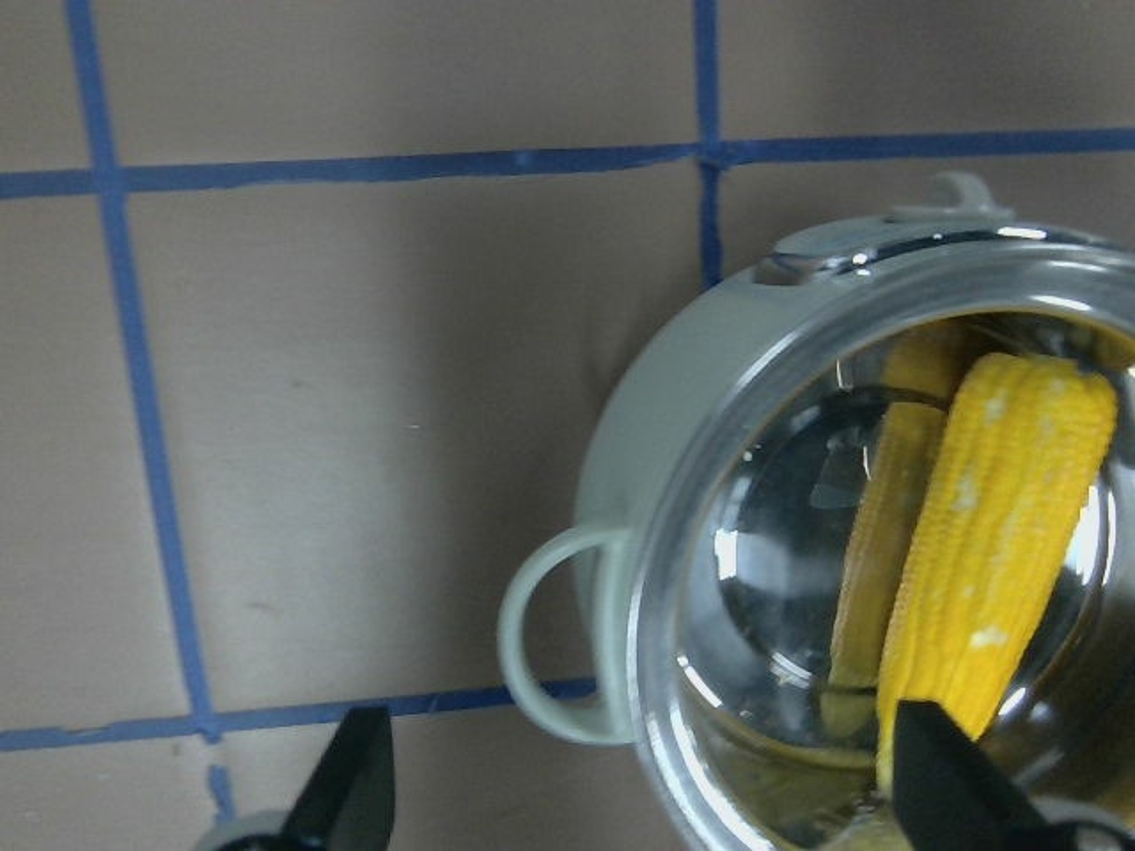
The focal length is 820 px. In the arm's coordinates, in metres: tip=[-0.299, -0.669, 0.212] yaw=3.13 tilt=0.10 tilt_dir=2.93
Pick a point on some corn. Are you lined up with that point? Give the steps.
Corn: pixel (1031, 424)
Spot straight below the gripper: (585, 575)
Error right in the picture ≈ 0.162 m
Error up in the picture ≈ 0.038 m
Picture right, in the arm's axes = (cos(yaw), sin(yaw)) = (cos(3.13), sin(3.13)) = (-1.000, 0.012)
Picture up, in the arm's axes = (-sin(yaw), cos(yaw)) = (-0.012, -1.000)
Move = error right · picture right + error up · picture up = 0.162 · (-1.000, 0.012) + 0.038 · (-0.012, -1.000) = (-0.162, -0.036) m
New position = tip + move = (-0.299, -0.669) + (-0.162, -0.036) = (-0.461, -0.705) m
Length of the move = √((-0.162)² + (-0.036)²) = 0.166 m
Lined up (within 0.02 m)? 0.166 ≥ 0.02, so no
